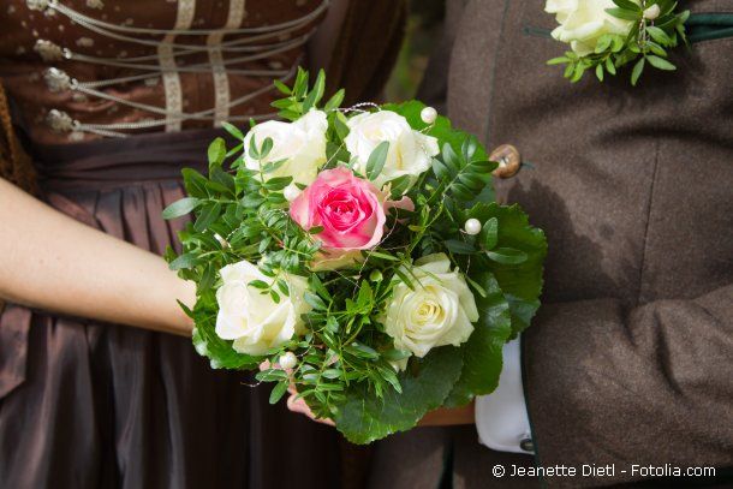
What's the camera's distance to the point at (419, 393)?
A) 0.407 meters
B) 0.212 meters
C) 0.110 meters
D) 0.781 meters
D
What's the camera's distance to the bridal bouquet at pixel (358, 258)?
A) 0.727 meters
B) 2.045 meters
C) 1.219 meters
A
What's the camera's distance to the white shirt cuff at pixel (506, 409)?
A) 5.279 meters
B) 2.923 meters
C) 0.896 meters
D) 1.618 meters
C
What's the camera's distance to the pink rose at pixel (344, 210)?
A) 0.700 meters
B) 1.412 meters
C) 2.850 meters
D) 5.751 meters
A
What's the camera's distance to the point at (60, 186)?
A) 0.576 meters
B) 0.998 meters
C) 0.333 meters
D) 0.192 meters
B
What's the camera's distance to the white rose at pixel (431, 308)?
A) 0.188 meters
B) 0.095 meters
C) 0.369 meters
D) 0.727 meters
D
